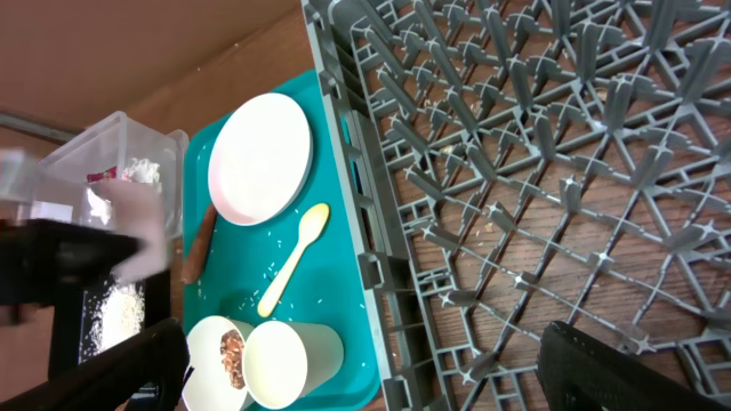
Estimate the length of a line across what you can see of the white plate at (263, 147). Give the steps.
Physical size ≈ 18.5 cm
Edges: (239, 224), (282, 95)
Size in pixels = √((282 − 239)² + (224 − 95)²) = 136 px
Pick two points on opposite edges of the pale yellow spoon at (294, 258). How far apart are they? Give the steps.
Physical size ≈ 15.7 cm
Edges: (265, 317), (322, 203)
Size in pixels = √((322 − 265)² + (317 − 203)²) = 127 px
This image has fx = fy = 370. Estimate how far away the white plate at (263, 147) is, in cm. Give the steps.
Distance from the camera = focal length × physical size ÷ size in pixels = 370 × 18.5 ÷ 136 = 50.3 cm
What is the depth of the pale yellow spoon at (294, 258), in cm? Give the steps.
Distance from the camera = focal length × physical size ÷ size in pixels = 370 × 15.7 ÷ 127 = 45.7 cm
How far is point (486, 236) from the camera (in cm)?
35.2
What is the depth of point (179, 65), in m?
0.673
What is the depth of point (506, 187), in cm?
34.8
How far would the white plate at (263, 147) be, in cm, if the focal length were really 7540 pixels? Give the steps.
Distance from the camera = focal length × physical size ÷ size in pixels = 7540 × 18.5 ÷ 136 = 1025.7 cm
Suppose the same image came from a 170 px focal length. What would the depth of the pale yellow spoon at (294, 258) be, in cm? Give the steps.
Distance from the camera = focal length × physical size ÷ size in pixels = 170 × 15.7 ÷ 127 = 21.0 cm
